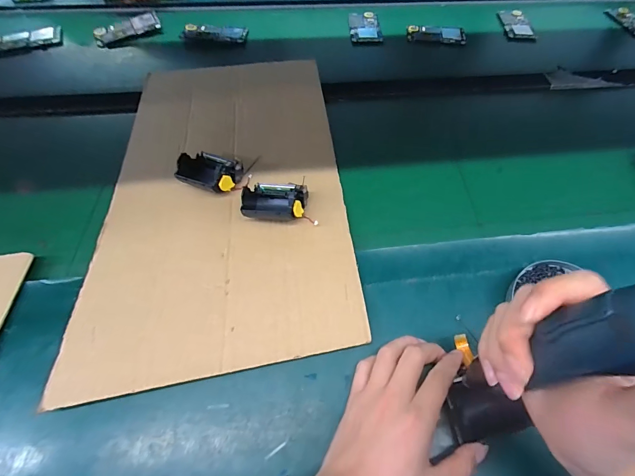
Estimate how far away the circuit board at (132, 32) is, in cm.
67.7
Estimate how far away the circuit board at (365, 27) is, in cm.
74.3
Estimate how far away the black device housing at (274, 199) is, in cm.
42.2
